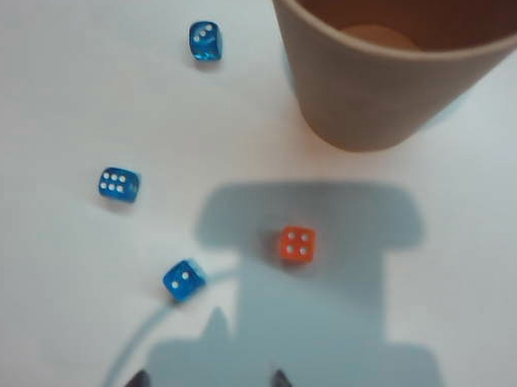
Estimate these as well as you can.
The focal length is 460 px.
Q1. For the orange die at x=296, y=240, what's the left/right correction for the gripper, in millimetres? A rough figure will do. Positive means right.
A1. 23

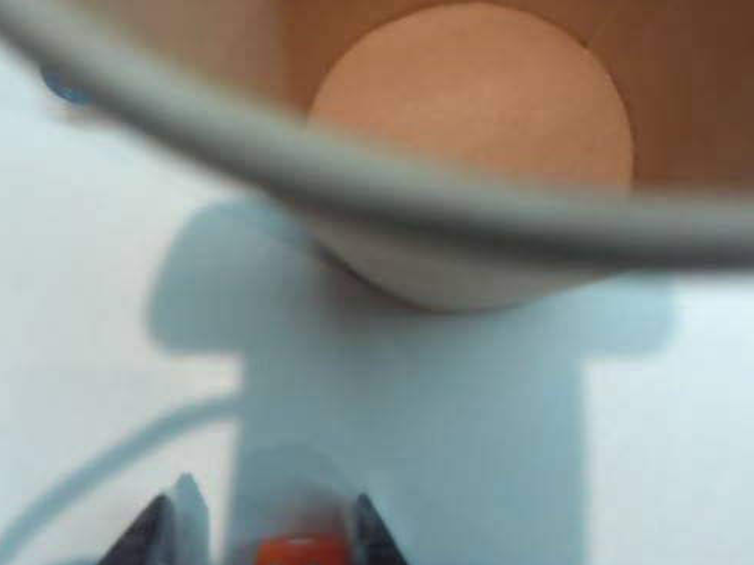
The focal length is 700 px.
Q2. For the orange die at x=300, y=564, what's the left/right correction for the gripper, in millimetres? A rough figure will do. Use signs: + is right.
A2. 5

